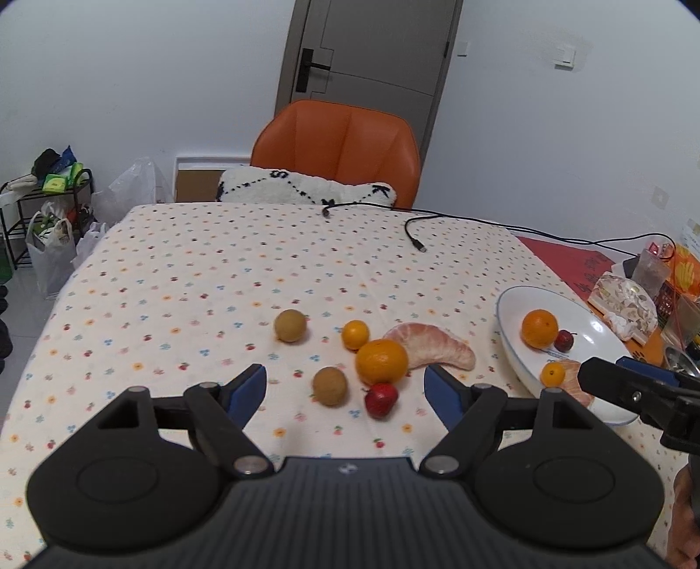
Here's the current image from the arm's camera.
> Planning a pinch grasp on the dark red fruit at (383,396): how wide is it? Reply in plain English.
A grasp on the dark red fruit at (383,396) requires a jaw opening of about 21 mm.
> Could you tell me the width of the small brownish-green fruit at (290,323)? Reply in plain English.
The breadth of the small brownish-green fruit at (290,323) is about 26 mm.
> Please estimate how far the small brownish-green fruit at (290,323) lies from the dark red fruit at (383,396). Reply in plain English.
The distance from the small brownish-green fruit at (290,323) to the dark red fruit at (383,396) is 95 mm.
